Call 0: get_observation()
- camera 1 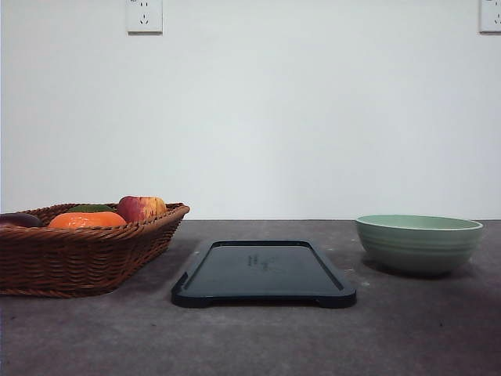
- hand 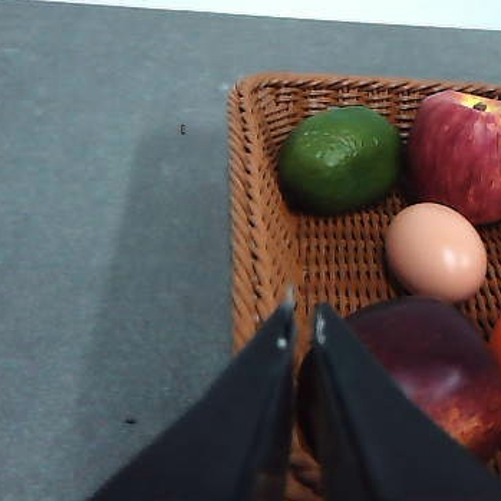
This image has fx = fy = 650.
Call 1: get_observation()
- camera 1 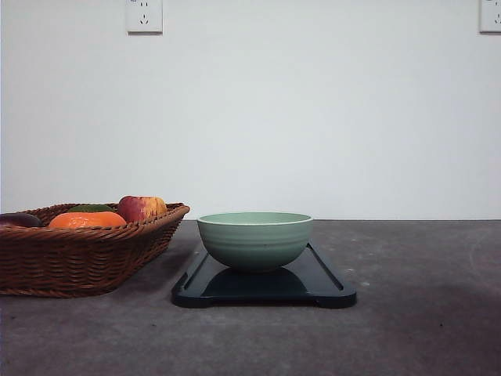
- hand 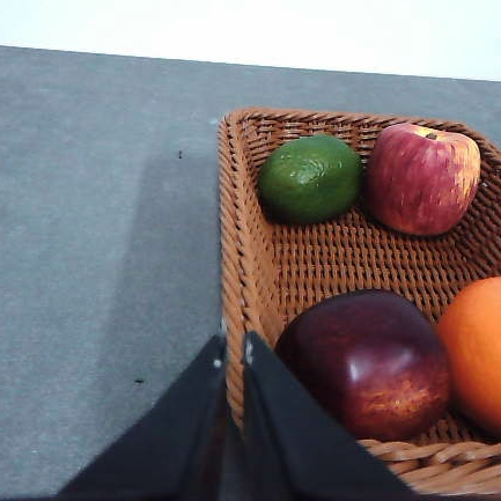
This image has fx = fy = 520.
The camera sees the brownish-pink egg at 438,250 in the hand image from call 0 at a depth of 0.295 m.
